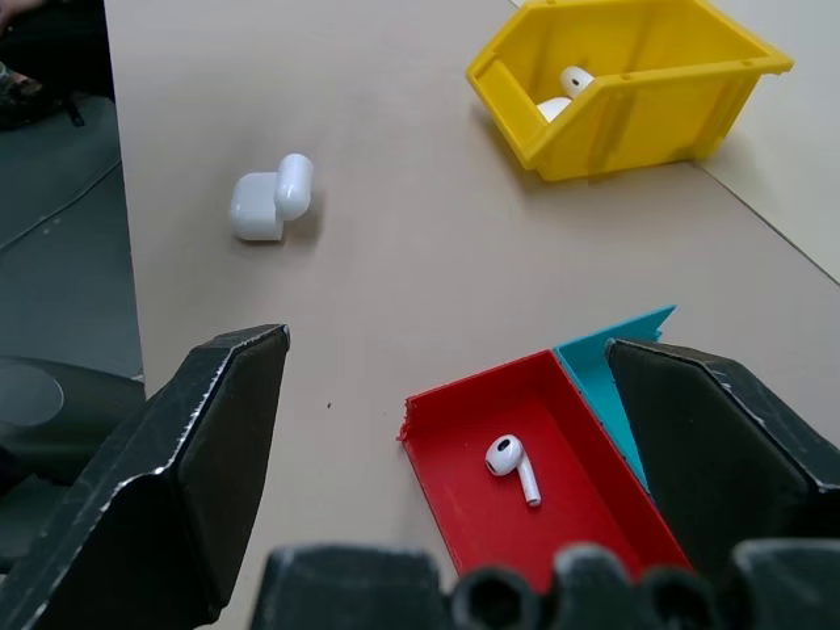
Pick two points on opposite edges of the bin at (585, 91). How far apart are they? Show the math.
Physical span ~ 18.0 cm
Opposite edges: (475, 91), (752, 91)
Span in pixels = 752 - 475 = 277 px
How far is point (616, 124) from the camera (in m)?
0.32
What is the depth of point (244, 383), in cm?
7.5
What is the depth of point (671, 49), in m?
0.37
